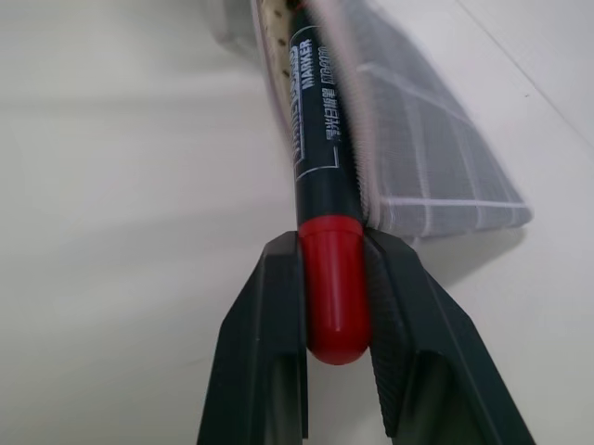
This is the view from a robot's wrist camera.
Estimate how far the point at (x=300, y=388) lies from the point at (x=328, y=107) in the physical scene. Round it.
7cm
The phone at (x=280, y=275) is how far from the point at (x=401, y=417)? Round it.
Phone not found
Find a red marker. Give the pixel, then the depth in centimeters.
(x=325, y=185), 9cm
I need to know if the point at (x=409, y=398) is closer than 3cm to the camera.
No
